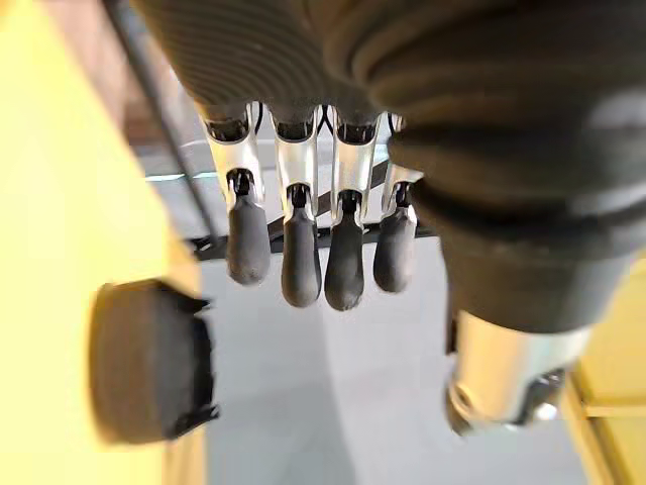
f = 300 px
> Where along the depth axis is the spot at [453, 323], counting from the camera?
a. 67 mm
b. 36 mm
a
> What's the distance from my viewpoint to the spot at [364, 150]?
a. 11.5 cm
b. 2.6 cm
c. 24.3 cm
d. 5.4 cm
a
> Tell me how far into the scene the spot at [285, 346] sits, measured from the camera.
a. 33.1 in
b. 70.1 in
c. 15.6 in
a
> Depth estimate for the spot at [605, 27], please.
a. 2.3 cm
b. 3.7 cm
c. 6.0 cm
b
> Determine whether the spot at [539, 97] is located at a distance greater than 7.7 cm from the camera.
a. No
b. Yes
a
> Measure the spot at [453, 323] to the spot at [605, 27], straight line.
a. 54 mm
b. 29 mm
a
